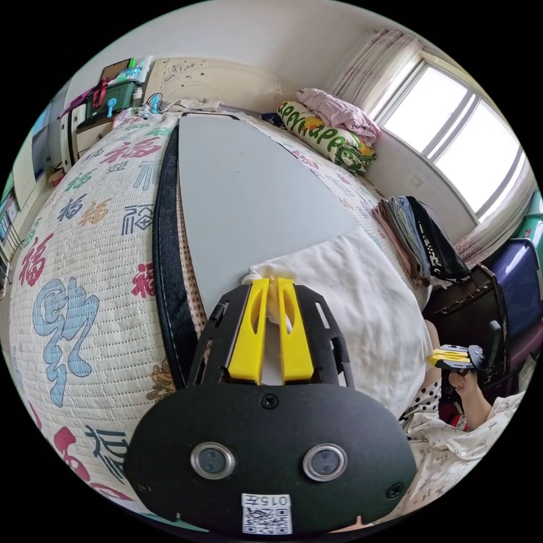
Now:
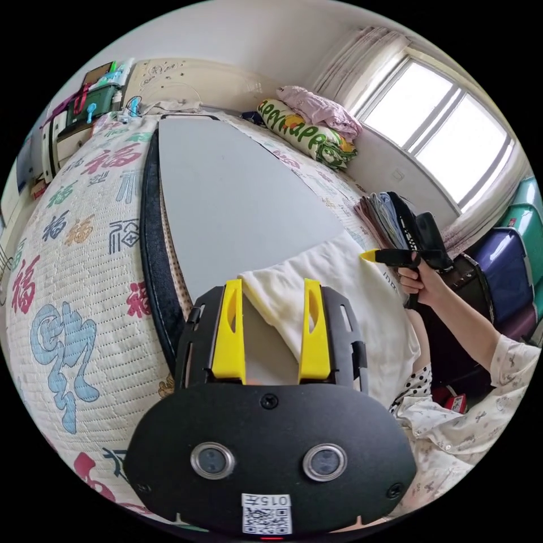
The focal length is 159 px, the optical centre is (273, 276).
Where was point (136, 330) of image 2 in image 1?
[137, 310]
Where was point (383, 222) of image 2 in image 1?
[401, 227]
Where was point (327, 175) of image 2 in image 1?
[346, 178]
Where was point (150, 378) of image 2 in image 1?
[145, 360]
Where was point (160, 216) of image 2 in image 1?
[175, 203]
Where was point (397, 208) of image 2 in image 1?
[416, 213]
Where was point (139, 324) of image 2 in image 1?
[142, 304]
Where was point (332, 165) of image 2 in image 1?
[351, 168]
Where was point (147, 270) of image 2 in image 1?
[156, 252]
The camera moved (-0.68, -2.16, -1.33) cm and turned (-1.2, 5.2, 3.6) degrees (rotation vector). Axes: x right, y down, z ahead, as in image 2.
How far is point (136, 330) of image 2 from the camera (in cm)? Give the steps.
Match in image 1: (137, 310)
Lens distortion: too large to triangulate
Depth ≈ 17.9 cm
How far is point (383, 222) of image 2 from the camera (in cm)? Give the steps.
Match in image 1: (401, 227)
Lens distortion: too large to triangulate
Depth ≈ 75.4 cm
